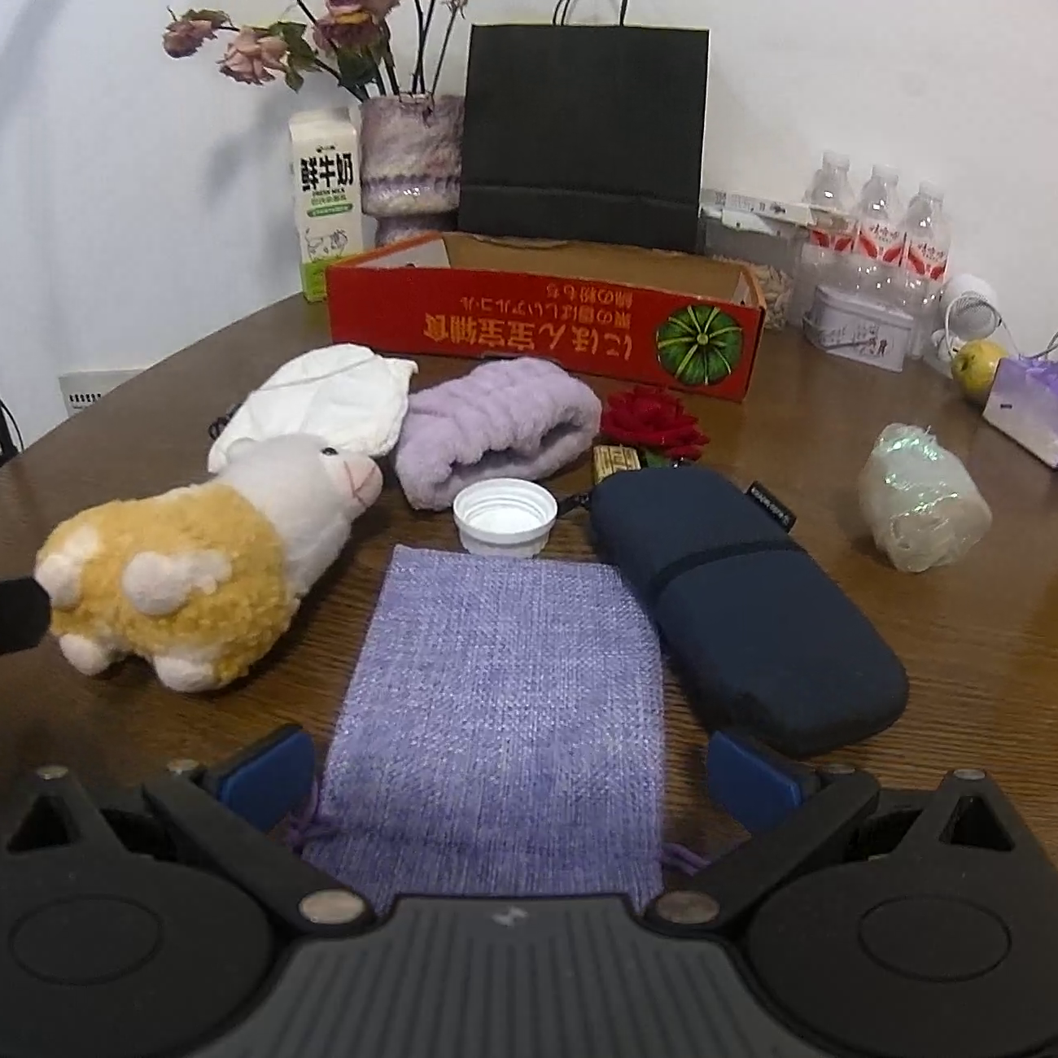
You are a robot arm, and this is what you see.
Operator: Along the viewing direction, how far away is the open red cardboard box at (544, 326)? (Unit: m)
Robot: 0.391m
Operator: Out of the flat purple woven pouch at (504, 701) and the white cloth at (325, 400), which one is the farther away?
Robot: The white cloth
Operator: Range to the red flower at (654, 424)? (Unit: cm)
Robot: 28.8cm
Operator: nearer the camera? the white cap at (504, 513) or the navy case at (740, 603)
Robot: The navy case
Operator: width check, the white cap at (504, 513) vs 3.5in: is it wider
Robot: No
